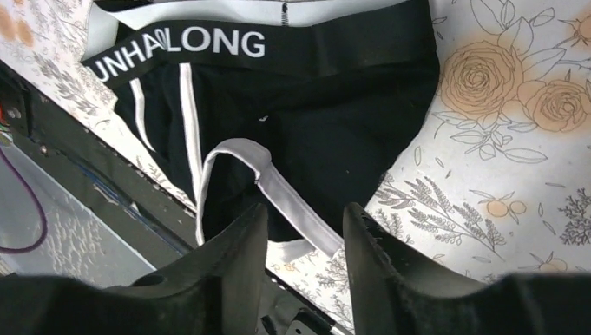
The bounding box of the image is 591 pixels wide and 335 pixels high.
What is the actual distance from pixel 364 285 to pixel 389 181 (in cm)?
16.5

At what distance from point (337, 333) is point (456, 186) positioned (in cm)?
18.7

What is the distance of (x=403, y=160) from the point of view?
23.9 cm

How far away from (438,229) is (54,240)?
1.954 feet

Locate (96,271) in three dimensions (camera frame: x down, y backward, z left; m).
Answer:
(0.151, -0.555, 0.290)

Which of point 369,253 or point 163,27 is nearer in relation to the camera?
point 369,253

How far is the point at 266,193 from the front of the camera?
0.27 metres

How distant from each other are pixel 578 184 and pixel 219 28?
0.776ft

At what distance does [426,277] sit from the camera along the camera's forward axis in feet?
0.25

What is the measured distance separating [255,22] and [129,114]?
0.505 feet

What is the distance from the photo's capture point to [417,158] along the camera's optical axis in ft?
0.77

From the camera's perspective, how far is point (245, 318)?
0.10 m

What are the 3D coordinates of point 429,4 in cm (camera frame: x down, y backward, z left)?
(-8.7, -19.7, -7.1)

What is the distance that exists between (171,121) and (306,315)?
0.687 ft

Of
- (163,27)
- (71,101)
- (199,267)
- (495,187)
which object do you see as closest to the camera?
(199,267)

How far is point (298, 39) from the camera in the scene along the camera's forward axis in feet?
0.78

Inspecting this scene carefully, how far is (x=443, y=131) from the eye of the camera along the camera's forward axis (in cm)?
21.9

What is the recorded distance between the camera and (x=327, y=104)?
9.14 inches

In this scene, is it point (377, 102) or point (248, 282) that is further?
point (377, 102)

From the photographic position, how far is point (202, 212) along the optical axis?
0.27m

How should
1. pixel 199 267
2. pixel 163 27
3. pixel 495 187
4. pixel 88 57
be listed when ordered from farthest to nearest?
pixel 88 57, pixel 163 27, pixel 495 187, pixel 199 267

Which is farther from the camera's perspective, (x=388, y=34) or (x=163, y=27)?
(x=163, y=27)

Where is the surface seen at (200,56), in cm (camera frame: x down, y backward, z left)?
(-7.6, -25.9, 6.6)
